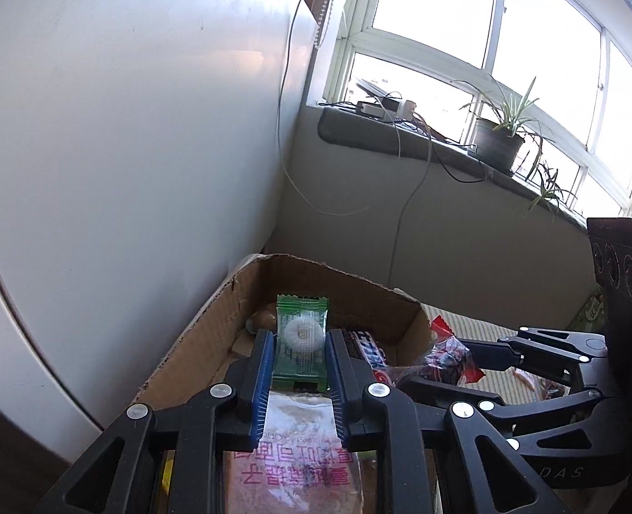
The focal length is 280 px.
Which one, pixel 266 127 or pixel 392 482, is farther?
pixel 266 127

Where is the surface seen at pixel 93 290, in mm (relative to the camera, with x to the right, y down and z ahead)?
(-129, 19, 123)

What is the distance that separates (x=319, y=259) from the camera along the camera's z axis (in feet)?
2.379

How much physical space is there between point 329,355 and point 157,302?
174 millimetres

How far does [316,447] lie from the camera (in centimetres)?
13.3

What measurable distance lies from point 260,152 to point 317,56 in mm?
315

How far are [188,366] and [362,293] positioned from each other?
169 mm

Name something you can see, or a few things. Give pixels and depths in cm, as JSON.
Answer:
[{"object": "green candy packet", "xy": [301, 343], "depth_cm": 11.9}, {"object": "cardboard box", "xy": [210, 327], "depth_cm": 18.7}]

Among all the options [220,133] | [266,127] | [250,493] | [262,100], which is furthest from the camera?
[266,127]

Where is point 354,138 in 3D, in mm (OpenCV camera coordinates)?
(87, -261, 571)

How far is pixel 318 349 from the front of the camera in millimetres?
118

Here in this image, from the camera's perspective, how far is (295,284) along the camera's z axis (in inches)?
10.85

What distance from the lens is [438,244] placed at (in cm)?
65.1

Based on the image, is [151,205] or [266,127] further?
[266,127]

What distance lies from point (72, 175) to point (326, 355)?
0.143 meters

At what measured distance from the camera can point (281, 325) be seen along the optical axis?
126 millimetres

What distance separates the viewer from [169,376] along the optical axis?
0.140 m

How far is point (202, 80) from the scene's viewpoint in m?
0.173
